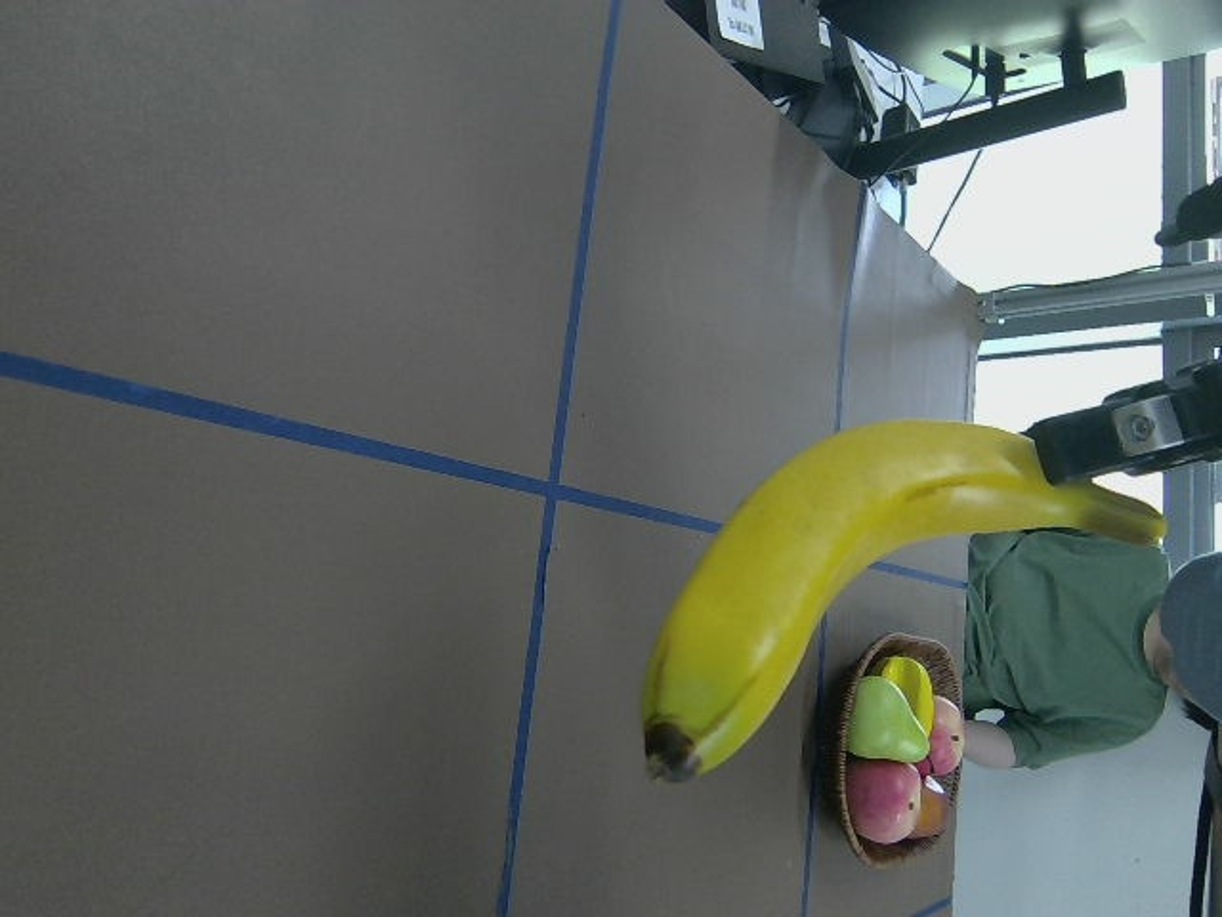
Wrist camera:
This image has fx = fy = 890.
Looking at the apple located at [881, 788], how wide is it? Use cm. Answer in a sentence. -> The real-world width of the apple located at [881, 788] is close to 6.8 centimeters.
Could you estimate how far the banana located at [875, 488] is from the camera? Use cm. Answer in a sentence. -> From the lens, the banana located at [875, 488] is about 29.1 centimeters away.
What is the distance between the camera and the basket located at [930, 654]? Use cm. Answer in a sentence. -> The camera is separated from the basket located at [930, 654] by 100.0 centimeters.
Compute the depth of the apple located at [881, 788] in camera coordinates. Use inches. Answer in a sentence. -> The apple located at [881, 788] appears at a camera distance of 32.8 inches.
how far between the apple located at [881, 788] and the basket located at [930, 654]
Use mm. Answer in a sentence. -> The 3D distance between the apple located at [881, 788] and the basket located at [930, 654] comes to 217 millimeters.
